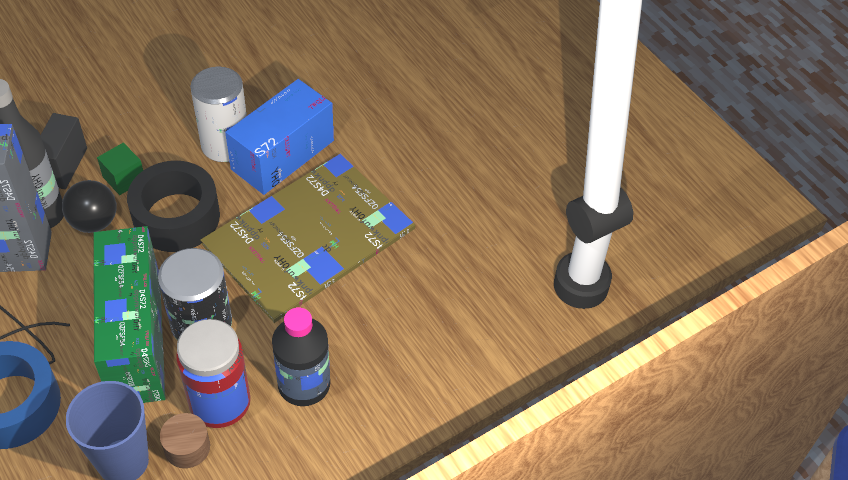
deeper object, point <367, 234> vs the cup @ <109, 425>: point <367, 234>
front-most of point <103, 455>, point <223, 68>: point <103, 455>
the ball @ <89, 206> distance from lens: 1.45 m
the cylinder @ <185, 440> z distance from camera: 1.30 m
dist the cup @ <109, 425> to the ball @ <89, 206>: 0.30 m
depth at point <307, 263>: 1.47 m
